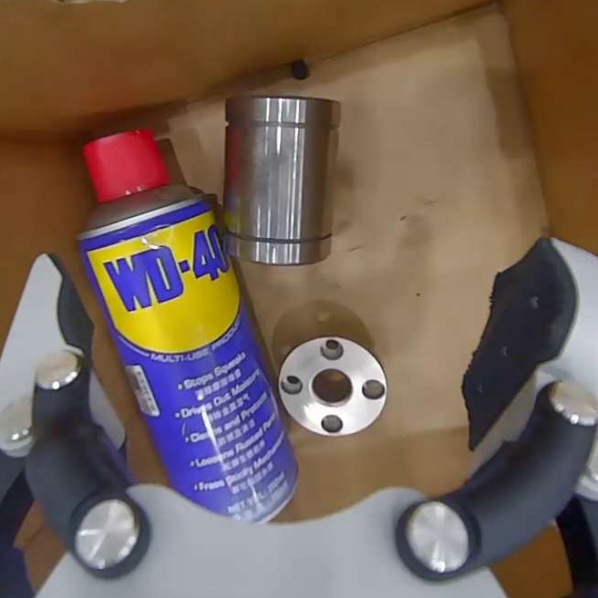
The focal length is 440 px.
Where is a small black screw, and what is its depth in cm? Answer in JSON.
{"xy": [300, 66], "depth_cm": 20.6}
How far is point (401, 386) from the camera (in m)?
0.243
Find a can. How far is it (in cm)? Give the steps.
Location: (189, 325)
Edges: (116, 351), (247, 309)
Apparent span = √((247 - 116)² + (351 - 309)²) = 138 px
Physical span ≈ 6.0 cm
Distance from the camera = focal length × physical span / apparent span = 440 × 6.0 / 138 = 19.1 cm
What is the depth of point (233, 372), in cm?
19.6
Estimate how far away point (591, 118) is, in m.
0.145
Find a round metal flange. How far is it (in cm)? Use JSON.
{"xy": [334, 386], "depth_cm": 22.9}
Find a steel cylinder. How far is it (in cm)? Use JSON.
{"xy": [276, 180], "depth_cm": 17.7}
